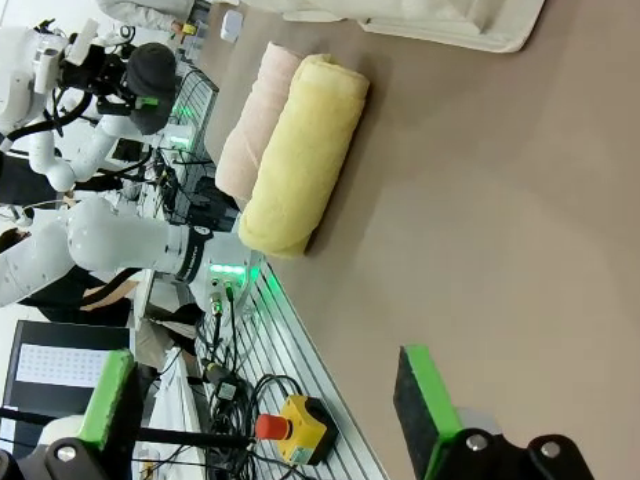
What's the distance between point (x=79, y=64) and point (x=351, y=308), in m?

0.60

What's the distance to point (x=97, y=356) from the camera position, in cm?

129

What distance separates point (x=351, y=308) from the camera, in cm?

46

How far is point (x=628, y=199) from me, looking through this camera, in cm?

24

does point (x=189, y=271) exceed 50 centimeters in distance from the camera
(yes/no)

Yes

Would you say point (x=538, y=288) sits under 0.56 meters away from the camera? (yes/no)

Yes

